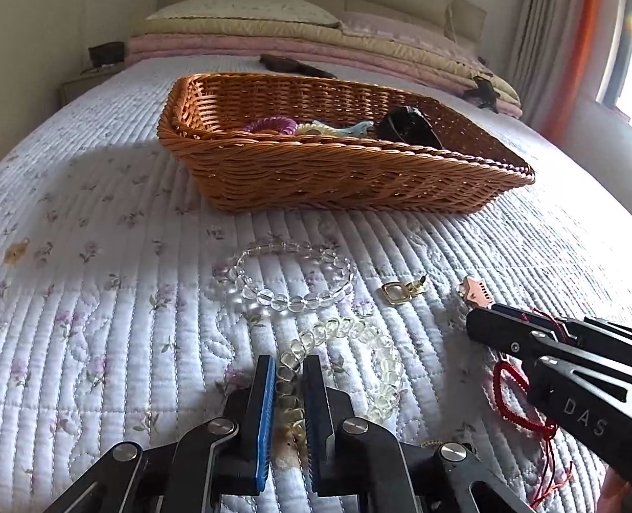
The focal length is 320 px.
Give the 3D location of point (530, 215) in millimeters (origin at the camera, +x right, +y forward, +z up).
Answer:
(252, 307, 53)

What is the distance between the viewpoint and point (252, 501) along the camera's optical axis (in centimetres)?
8.3

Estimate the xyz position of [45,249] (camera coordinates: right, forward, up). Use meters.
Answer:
(-0.168, 0.144, 0.009)

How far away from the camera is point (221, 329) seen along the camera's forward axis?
13.4cm

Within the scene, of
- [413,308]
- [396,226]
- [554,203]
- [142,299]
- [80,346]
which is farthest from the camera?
[554,203]

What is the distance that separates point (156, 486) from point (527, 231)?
13.83 inches

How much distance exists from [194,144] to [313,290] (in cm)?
9.4

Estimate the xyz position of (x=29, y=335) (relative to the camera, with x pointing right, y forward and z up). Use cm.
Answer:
(-14.0, 10.4, -3.6)

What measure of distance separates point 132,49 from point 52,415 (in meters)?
1.18

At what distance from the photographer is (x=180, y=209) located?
0.19m

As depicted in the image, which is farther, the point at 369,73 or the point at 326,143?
the point at 369,73

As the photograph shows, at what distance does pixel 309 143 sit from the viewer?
150 millimetres

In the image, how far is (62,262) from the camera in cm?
14.1

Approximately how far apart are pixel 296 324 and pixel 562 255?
0.30 metres

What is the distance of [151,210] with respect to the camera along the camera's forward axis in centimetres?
18.7

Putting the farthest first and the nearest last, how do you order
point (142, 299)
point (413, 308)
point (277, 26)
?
point (277, 26) > point (413, 308) > point (142, 299)

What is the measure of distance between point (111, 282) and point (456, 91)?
1.45 m

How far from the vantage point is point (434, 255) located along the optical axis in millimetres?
203

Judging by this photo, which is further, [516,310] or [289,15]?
[289,15]

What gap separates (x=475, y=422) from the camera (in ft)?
0.39

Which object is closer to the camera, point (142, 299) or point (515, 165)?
point (142, 299)

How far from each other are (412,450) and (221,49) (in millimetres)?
1166

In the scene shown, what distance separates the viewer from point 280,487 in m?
0.09
